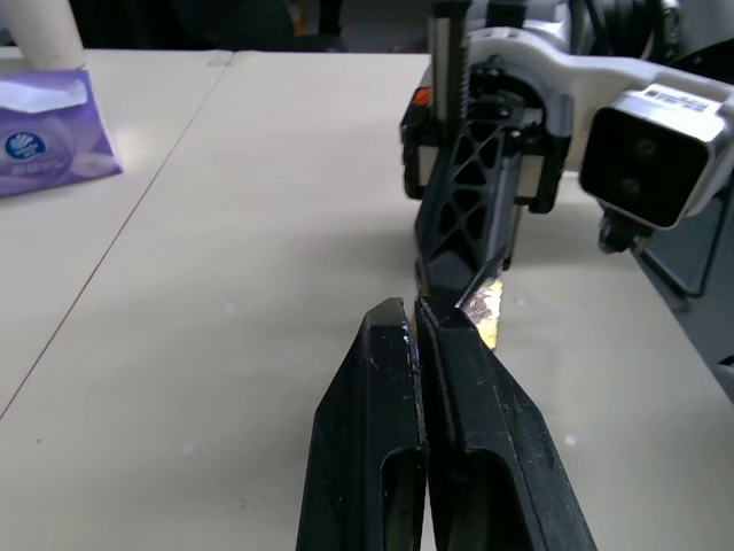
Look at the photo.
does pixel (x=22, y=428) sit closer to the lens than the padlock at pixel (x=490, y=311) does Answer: no
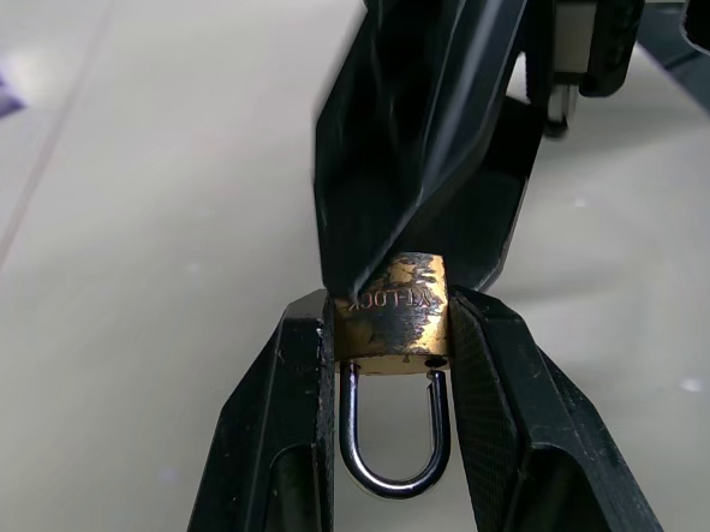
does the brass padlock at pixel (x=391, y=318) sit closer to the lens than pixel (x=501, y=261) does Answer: yes
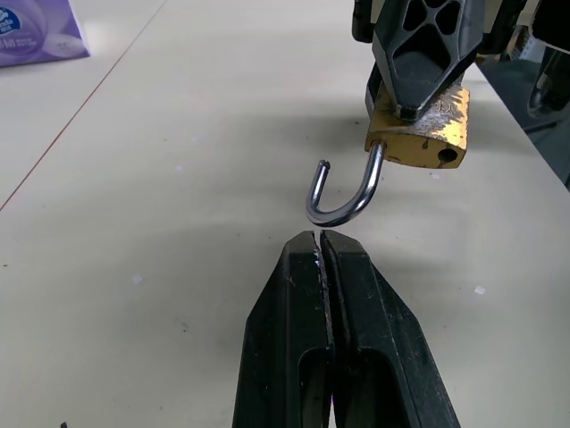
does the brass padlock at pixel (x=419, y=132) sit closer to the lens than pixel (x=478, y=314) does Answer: yes
